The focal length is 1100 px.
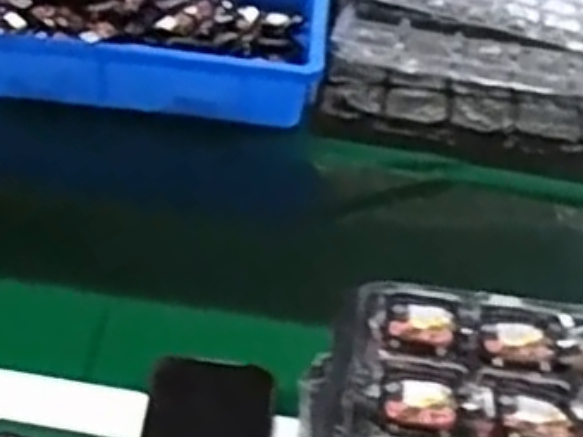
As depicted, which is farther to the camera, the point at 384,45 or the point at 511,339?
the point at 384,45

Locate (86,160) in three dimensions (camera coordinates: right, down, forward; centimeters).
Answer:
(-19.7, -5.6, 105.8)

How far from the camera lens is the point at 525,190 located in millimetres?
985

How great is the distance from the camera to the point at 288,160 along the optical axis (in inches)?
39.47

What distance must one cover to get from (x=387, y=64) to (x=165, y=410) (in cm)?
44.1

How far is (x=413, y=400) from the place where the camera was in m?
0.530

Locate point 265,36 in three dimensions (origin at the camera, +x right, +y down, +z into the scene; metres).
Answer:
(-0.026, -0.174, 1.087)

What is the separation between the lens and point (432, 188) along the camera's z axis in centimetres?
99.6

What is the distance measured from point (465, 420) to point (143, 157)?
0.585 m

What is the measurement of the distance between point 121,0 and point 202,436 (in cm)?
57.5

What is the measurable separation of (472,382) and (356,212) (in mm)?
478

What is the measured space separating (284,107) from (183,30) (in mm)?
158

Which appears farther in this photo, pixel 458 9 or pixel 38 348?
pixel 458 9

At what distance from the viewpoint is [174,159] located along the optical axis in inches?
40.62

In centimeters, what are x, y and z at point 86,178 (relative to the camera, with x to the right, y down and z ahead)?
(-20.1, -4.0, 107.9)

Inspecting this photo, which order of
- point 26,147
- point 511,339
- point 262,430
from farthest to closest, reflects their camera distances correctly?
point 26,147, point 262,430, point 511,339

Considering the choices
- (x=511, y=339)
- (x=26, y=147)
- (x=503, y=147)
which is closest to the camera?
(x=511, y=339)

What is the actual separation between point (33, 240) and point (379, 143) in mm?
404

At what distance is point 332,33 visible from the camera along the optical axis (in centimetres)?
101.8

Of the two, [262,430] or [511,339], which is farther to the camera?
[262,430]

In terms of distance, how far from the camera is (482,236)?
1.066 m

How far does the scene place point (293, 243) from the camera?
107.0 centimetres

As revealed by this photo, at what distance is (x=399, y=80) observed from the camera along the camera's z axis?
1003 mm
